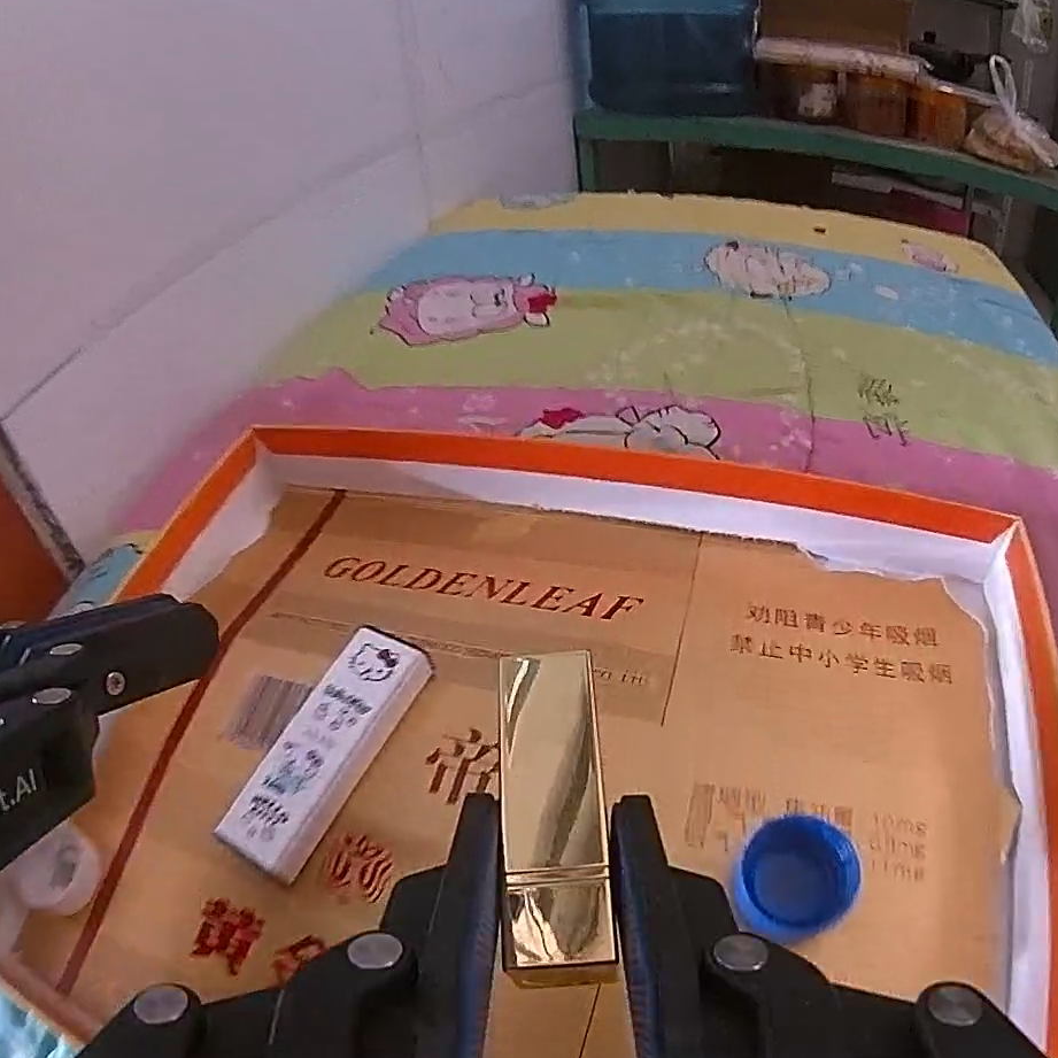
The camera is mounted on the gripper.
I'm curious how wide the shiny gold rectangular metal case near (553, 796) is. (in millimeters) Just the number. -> 17
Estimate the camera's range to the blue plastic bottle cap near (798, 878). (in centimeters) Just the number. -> 16.0
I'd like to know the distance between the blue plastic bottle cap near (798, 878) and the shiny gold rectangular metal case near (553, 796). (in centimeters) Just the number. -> 8.2
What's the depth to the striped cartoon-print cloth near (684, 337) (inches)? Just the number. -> 14.0
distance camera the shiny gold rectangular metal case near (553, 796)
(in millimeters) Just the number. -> 115
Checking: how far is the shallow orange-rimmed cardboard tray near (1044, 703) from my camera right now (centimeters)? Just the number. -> 16.7
